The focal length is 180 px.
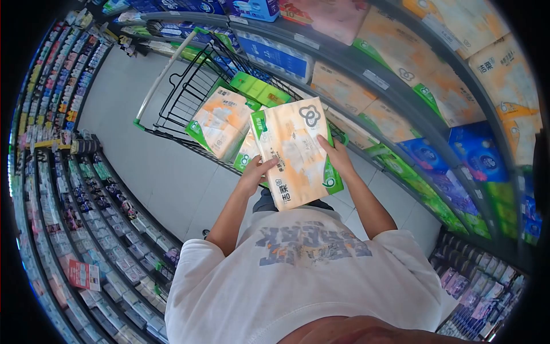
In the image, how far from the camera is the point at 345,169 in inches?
16.78

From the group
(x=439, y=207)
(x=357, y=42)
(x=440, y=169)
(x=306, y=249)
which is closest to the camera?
(x=306, y=249)

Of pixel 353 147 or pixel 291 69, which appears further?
pixel 353 147

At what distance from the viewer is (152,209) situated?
1.585 meters

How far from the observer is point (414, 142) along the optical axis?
0.691 m

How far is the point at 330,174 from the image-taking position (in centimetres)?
47.4

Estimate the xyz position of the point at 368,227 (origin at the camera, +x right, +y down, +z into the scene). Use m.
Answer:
(0.232, 0.138, 0.404)

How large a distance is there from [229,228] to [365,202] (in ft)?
1.131

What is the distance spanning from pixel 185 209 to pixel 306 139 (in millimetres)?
1552

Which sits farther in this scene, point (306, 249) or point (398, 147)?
point (398, 147)

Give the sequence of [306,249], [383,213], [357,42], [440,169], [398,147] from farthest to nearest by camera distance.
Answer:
[398,147] > [440,169] > [357,42] > [383,213] > [306,249]

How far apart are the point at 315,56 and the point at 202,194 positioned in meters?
1.452

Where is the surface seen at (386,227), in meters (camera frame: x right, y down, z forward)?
(0.270, 0.135, 0.369)

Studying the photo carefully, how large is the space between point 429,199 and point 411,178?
1.144 ft

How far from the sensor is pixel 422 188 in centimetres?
103.2

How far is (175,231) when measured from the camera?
5.271 ft

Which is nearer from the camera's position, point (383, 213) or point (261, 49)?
point (383, 213)

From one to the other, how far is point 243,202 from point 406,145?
0.879 meters

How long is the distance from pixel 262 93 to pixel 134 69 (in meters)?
1.947

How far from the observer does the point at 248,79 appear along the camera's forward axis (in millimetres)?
750

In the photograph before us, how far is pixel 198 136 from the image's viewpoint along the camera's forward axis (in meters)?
0.705

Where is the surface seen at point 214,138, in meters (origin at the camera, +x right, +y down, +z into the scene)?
(-0.267, -0.147, 0.687)

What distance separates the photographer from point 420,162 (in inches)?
31.21
